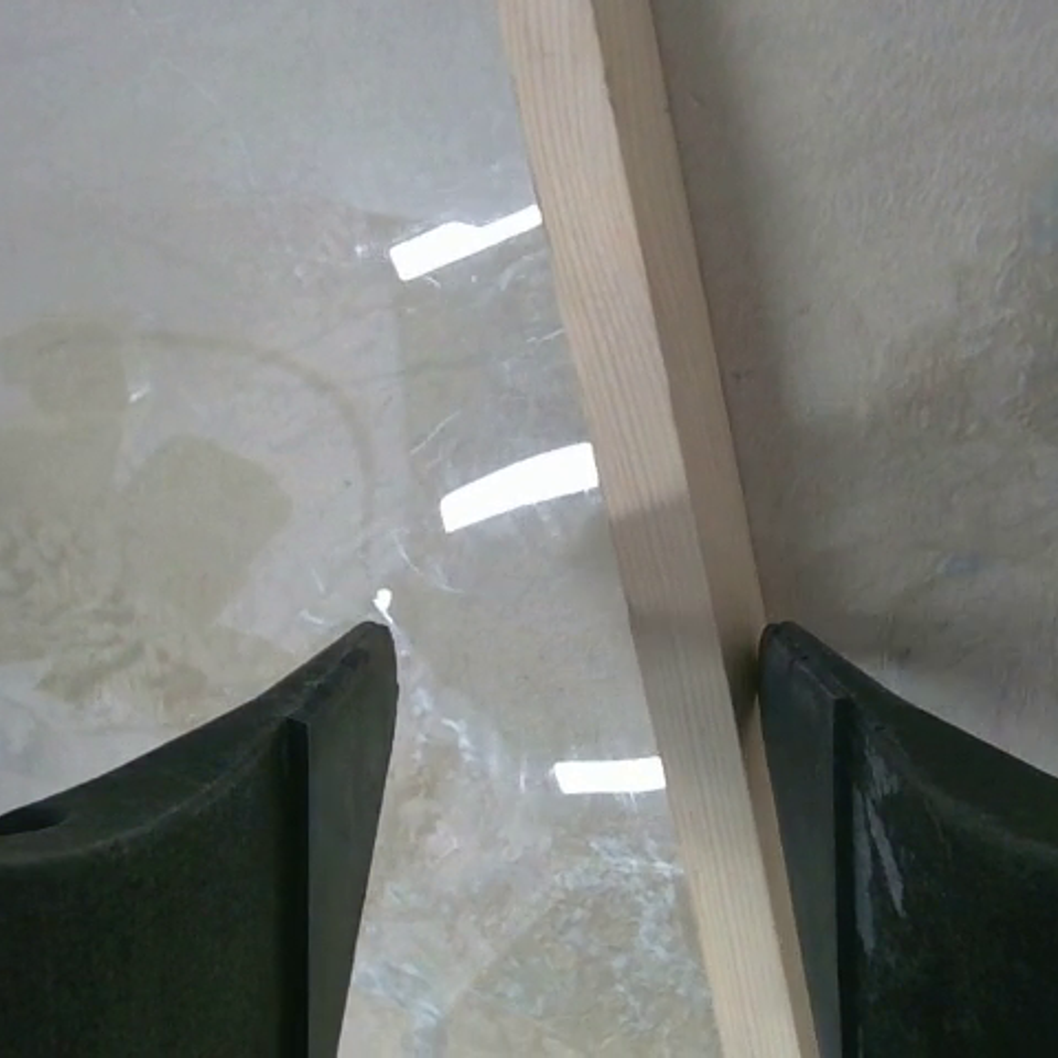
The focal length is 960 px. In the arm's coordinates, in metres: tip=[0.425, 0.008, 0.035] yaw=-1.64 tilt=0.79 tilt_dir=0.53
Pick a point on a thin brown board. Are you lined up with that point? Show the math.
Thin brown board: pixel (578, 42)
Where the gripper would land, going straight down: (641, 601)
Offset right in the picture ≈ -0.001 m
Offset up in the picture ≈ 0.086 m
Picture right, in the arm's axes = (cos(yaw), sin(yaw)) = (cos(-1.64), sin(-1.64)) = (-0.069, -0.998)
Picture up, in the arm's axes = (-sin(yaw), cos(yaw)) = (0.998, -0.069)
Move = offset right × picture right + offset up × picture up = -0.001 × (-0.069, -0.998) + 0.086 × (0.998, -0.069) = (0.086, -0.005) m
Goal = tip + move = (0.425, 0.008) + (0.086, -0.005) = (0.511, 0.003) m
Length of the move = √(0.086² + (-0.005)²) = 0.086 m
Lined up (within 0.02 m)? 0.086 ≥ 0.02, so no
